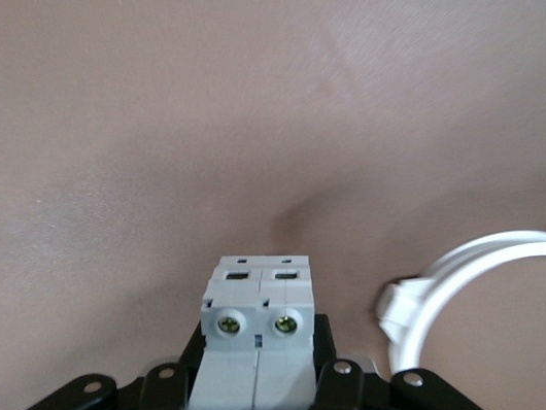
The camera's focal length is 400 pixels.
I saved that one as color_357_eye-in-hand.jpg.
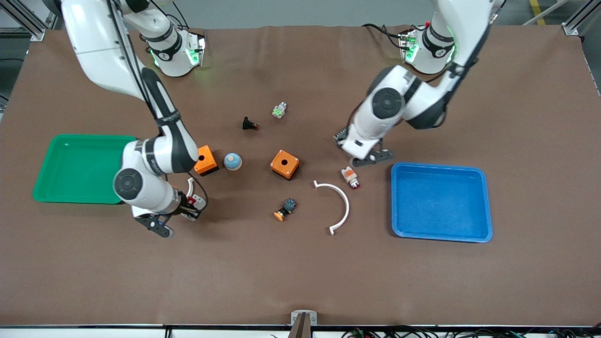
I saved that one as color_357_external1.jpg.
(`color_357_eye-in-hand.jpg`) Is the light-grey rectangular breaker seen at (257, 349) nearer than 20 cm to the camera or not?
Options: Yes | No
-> Yes
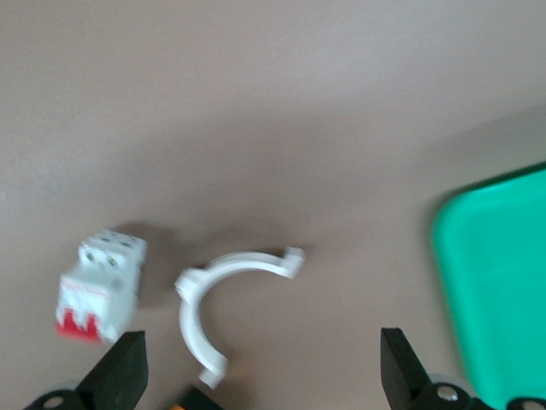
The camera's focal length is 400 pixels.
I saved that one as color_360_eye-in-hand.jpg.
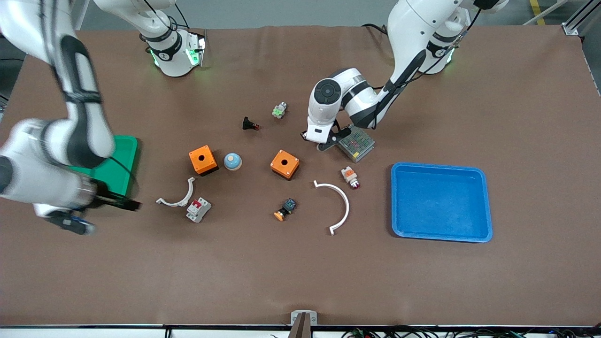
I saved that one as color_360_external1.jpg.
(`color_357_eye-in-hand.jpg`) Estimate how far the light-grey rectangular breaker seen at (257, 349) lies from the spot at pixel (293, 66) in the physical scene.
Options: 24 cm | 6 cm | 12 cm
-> 12 cm
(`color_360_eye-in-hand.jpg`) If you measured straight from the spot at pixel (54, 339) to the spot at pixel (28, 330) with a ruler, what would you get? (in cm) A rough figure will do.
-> 3 cm
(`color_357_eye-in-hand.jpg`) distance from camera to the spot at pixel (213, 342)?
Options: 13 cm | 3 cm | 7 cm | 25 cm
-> 13 cm
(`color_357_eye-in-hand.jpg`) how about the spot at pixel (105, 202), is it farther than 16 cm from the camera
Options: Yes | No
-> Yes
